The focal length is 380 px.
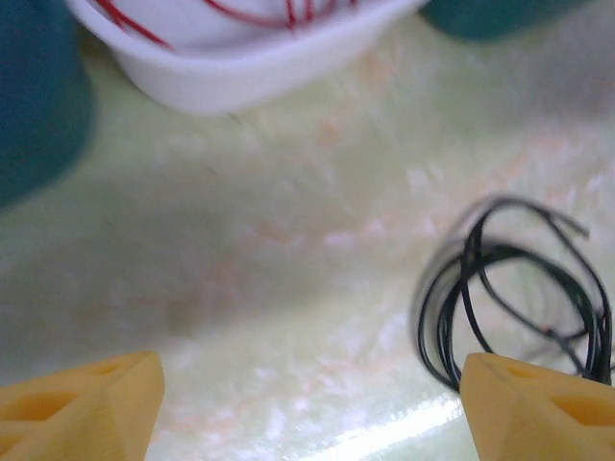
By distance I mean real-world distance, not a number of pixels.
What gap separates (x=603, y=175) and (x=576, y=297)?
0.087 m

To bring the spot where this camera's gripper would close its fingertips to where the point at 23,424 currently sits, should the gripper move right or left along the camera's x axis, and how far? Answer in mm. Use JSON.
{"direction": "left", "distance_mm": 46}

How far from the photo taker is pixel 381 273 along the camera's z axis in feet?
0.647

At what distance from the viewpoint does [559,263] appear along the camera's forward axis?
22.3 centimetres

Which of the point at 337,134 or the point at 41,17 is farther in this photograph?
the point at 337,134

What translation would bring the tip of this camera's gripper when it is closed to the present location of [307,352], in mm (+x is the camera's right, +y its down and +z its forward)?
(-1, 30, 87)

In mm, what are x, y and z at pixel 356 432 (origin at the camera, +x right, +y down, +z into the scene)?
(24, 98, 182)

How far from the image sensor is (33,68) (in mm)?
108

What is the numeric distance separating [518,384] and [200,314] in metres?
0.136

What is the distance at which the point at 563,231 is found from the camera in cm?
22.7

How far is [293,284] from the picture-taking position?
0.610 feet

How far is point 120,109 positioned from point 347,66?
12.1cm

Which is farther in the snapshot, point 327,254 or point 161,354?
point 327,254

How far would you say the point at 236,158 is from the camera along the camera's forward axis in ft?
0.621

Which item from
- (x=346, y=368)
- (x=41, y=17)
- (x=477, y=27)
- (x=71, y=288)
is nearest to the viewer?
(x=41, y=17)

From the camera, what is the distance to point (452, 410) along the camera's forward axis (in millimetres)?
194

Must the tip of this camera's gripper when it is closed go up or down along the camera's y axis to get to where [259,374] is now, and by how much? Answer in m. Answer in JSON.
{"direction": "down", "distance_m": 0.038}

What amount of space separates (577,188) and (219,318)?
0.748 ft

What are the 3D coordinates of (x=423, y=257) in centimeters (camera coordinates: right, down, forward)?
(6.2, 1.5, 20.4)

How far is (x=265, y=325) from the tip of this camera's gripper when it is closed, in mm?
89

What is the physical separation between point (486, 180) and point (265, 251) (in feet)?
0.447

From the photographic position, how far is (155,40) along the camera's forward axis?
18.5cm

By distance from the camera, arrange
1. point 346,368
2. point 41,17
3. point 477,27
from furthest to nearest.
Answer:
point 477,27
point 346,368
point 41,17

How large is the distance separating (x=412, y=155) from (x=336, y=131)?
46mm

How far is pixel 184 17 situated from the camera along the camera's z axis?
19.0 cm

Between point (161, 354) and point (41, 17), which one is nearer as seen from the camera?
point (41, 17)

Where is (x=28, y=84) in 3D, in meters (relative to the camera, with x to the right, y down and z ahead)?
(-0.080, -0.042, 0.108)
